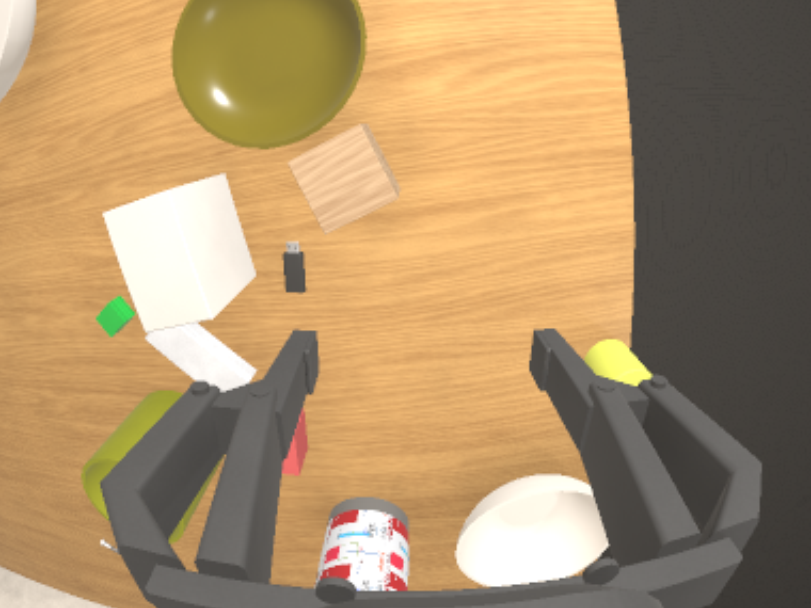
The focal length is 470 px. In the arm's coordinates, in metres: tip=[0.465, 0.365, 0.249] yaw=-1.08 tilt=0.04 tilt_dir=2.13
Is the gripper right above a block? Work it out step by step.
Block: at (344, 178)
Where the gripper would land: (419, 236)
Offset right in the image ≈ -0.040 m
Offset up in the image ≈ 0.040 m
Image right, in the arm's axes = (cos(yaw), sin(yaw)) = (cos(-1.08), sin(-1.08)) = (0.471, -0.882)
Image up, in the arm's axes = (-sin(yaw), cos(yaw)) = (0.882, 0.471)
Move = offset right × image right + offset up × image up = -0.040 × (0.471, -0.882) + 0.040 × (0.882, 0.471) = (0.016, 0.054) m
New position = tip + move = (0.465, 0.365) + (0.016, 0.054) = (0.481, 0.419) m
Length of the move = √(0.016² + 0.054²) = 0.056 m
Lined up (within 0.02 m)? 0.056 ≥ 0.02, so no
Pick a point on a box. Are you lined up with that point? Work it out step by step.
Box: at (182, 252)
Where the gripper would land: (419, 236)
Offset right in the image ≈ -0.118 m
Offset up in the image ≈ 0.009 m (as if seen from straight overhead; perspective puts the point's pixel below the landing spot)
Image right, in the arm's axes = (cos(yaw), sin(yaw)) = (cos(-1.08), sin(-1.08)) = (0.471, -0.882)
Image up, in the arm's axes = (-sin(yaw), cos(yaw)) = (0.882, 0.471)
Move = offset right × image right + offset up × image up = -0.118 × (0.471, -0.882) + 0.009 × (0.882, 0.471) = (-0.048, 0.108) m
New position = tip + move = (0.465, 0.365) + (-0.048, 0.108) = (0.417, 0.473) m
Length of the move = √((-0.048)² + 0.108²) = 0.118 m
Lined up (within 0.02 m)? 0.118 ≥ 0.02, so no
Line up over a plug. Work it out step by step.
Plug: at (293, 267)
Where the gripper would land: (419, 236)
Offset right in the image ≈ -0.078 m
Offset up in the image ≈ -0.019 m
Image right, in the arm's axes = (cos(yaw), sin(yaw)) = (cos(-1.08), sin(-1.08)) = (0.471, -0.882)
Image up, in the arm's axes = (-sin(yaw), cos(yaw)) = (0.882, 0.471)
Move = offset right × image right + offset up × image up = -0.078 × (0.471, -0.882) + (-0.019) × (0.882, 0.471) = (-0.053, 0.060) m
New position = tip + move = (0.465, 0.365) + (-0.053, 0.060) = (0.412, 0.425) m
Length of the move = √((-0.053)² + 0.060²) = 0.080 m
Lined up before the move (within 0.02 m)? 0.080 ≥ 0.02, so no
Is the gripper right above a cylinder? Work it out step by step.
Cylinder: at (615, 363)
Where the gripper would land: (419, 236)
Offset right in the image ≈ 0.128 m
Offset up in the image ≈ -0.073 m
Image right, in the arm's axes = (cos(yaw), sin(yaw)) = (cos(-1.08), sin(-1.08)) = (0.471, -0.882)
Image up, in the arm's axes = (-sin(yaw), cos(yaw)) = (0.882, 0.471)
Move = offset right × image right + offset up × image up = 0.128 × (0.471, -0.882) + (-0.073) × (0.882, 0.471) = (-0.004, -0.147) m
New position = tip + move = (0.465, 0.365) + (-0.004, -0.147) = (0.461, 0.218) m
Length of the move = √((-0.004)² + (-0.147)²) = 0.147 m
Lined up (within 0.02 m)? 0.147 ≥ 0.02, so no
